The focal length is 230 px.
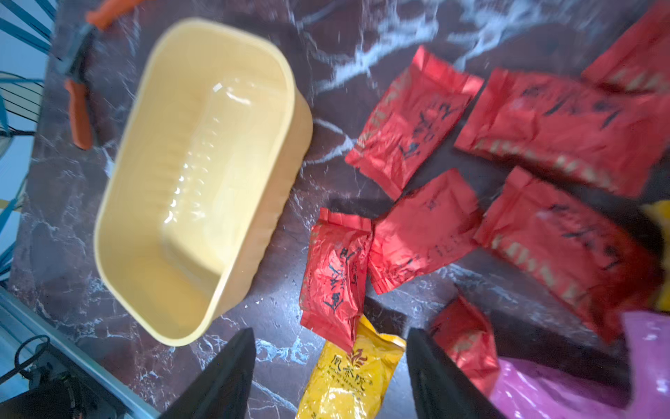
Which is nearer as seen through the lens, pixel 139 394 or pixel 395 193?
pixel 395 193

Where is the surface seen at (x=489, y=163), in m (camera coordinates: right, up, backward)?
(0.125, 0.030, -0.182)

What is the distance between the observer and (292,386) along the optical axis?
22.9 centimetres

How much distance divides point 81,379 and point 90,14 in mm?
475

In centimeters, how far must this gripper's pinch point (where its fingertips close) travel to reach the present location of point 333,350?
10.9

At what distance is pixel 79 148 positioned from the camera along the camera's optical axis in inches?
14.31

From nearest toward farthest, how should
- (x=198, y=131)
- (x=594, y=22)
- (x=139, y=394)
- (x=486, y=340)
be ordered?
1. (x=486, y=340)
2. (x=594, y=22)
3. (x=198, y=131)
4. (x=139, y=394)

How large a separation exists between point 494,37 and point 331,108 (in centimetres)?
13.9

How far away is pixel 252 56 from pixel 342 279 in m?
0.189

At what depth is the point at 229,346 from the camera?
0.267ft

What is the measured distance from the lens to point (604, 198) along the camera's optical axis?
158 mm

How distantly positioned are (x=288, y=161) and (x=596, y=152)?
0.198m

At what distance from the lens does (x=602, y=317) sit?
0.140 metres

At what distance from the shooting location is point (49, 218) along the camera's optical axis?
0.383m

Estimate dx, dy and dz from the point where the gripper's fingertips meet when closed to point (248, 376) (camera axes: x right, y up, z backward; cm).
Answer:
(-3.2, -1.1, 0.4)

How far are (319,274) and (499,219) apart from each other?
0.435 feet

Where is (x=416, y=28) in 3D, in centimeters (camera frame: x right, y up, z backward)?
(7.6, 14.3, -20.4)

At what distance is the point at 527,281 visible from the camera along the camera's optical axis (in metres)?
0.172

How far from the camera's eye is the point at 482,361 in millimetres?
135

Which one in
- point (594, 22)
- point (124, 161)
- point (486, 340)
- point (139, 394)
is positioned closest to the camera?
point (486, 340)

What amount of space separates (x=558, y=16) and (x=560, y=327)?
0.207m

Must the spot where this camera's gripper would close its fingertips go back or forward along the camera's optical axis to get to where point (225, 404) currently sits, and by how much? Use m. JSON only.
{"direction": "back", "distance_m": 0.023}

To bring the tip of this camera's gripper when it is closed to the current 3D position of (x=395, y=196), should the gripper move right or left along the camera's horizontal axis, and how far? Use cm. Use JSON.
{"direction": "right", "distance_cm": 5.3}

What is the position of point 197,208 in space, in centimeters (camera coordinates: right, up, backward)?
(-15.2, -0.3, -27.2)

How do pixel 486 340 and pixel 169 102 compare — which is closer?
pixel 486 340

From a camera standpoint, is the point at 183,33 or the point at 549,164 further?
the point at 183,33

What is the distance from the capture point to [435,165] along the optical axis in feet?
0.642
